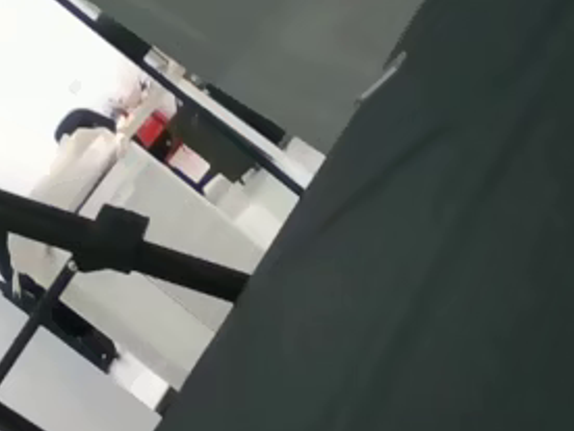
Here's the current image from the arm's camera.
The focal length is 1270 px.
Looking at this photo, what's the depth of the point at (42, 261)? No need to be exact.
10ft from the camera.
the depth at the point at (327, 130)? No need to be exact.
Close to 7ft.
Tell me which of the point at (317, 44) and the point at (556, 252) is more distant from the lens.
I think the point at (317, 44).
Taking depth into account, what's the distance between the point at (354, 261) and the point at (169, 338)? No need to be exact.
My estimate is 9ft.
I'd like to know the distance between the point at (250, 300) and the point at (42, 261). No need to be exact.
8ft
